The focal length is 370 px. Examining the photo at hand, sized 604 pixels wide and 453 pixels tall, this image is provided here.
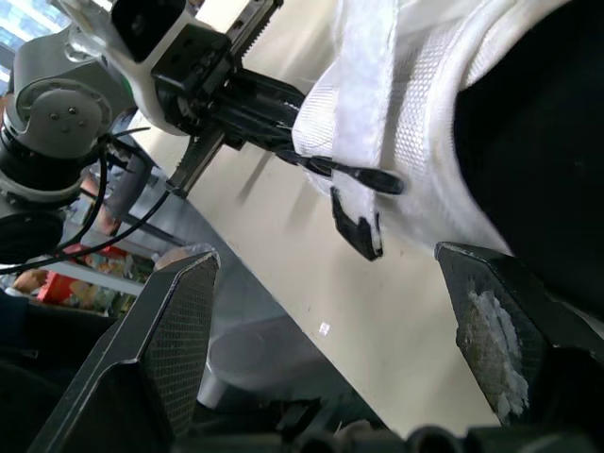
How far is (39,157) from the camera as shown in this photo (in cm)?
24.4

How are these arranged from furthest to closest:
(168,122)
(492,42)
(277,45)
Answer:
(277,45), (168,122), (492,42)

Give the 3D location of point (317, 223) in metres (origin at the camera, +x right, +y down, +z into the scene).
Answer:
(0.008, -0.005, 0.190)

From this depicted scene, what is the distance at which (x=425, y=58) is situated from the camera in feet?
0.273

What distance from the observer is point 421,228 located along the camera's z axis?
10.4 cm

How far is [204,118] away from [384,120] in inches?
5.40

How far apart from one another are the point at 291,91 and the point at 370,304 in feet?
0.354

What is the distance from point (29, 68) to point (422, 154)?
0.240 metres

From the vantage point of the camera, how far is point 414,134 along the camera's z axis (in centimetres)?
8.3

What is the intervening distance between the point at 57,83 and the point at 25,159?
0.208ft

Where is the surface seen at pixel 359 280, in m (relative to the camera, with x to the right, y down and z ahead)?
(0.025, 0.021, 0.160)

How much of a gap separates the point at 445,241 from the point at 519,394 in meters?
0.044

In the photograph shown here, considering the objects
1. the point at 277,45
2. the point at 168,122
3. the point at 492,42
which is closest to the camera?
the point at 492,42

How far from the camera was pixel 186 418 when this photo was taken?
0.072m

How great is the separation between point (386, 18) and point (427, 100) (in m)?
0.020

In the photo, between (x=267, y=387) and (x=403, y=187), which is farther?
(x=267, y=387)

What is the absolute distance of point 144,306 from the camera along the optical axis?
0.231 feet

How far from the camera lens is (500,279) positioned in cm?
7.1

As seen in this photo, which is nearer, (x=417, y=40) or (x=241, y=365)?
(x=417, y=40)

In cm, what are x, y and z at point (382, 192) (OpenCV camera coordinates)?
(2.1, -1.0, 9.6)

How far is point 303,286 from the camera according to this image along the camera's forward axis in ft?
0.596

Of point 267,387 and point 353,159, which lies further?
point 267,387

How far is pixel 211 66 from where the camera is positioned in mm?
178
